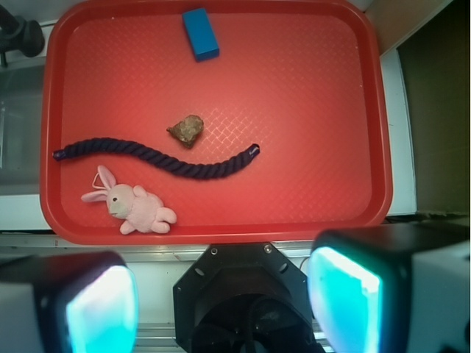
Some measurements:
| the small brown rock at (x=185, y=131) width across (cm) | 3.6 |
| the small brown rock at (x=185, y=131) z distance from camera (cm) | 27.2 |
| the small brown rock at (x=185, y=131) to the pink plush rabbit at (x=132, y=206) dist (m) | 0.101 |
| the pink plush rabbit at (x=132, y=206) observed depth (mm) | 265 |
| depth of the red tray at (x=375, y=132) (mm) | 290 |
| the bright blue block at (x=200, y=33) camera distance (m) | 0.294 |
